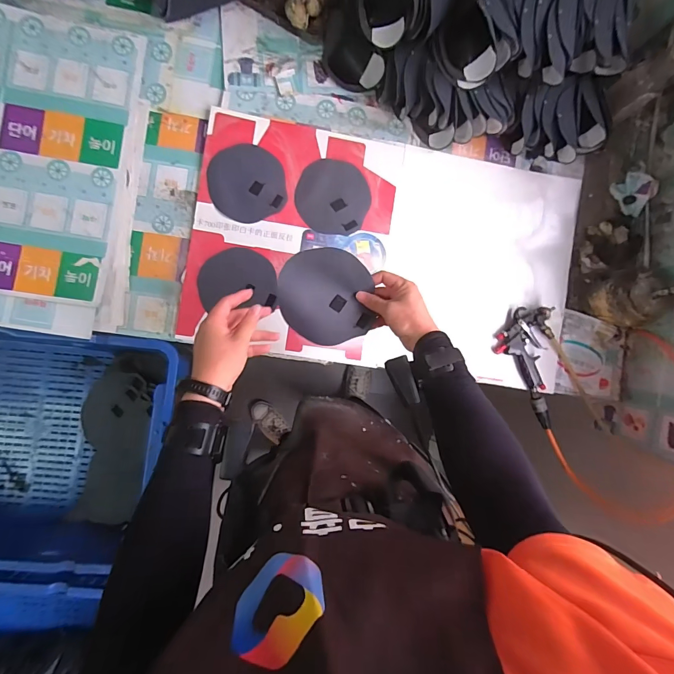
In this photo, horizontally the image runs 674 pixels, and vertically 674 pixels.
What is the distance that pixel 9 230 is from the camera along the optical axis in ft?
2.302

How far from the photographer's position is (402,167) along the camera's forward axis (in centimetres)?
79.1

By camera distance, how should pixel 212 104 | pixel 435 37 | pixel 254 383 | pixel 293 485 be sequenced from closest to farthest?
pixel 293 485 → pixel 435 37 → pixel 212 104 → pixel 254 383

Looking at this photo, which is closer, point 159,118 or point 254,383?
point 159,118

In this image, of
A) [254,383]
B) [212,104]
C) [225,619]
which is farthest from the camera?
[254,383]

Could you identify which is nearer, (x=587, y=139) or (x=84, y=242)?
(x=84, y=242)

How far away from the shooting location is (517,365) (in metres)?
0.787

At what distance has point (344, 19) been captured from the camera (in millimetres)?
732

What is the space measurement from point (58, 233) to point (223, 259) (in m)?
0.320

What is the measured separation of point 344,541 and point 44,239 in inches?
30.36

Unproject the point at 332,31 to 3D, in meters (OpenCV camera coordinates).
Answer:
(-0.008, -0.631, 0.761)

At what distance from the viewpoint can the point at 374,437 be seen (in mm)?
637

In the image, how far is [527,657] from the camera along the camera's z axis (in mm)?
210

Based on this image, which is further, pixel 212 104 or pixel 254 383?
pixel 254 383

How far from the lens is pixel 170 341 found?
0.716m

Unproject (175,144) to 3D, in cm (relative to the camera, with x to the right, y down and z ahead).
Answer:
(-32.5, -38.8, 74.2)

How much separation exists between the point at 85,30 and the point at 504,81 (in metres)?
0.829

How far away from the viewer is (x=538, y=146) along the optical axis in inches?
31.10

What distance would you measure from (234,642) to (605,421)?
0.911 metres

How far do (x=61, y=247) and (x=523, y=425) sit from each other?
3.293 ft

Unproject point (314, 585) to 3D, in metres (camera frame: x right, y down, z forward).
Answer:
(-0.016, 0.181, 0.269)

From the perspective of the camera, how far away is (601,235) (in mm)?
821

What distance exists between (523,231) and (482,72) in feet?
1.031
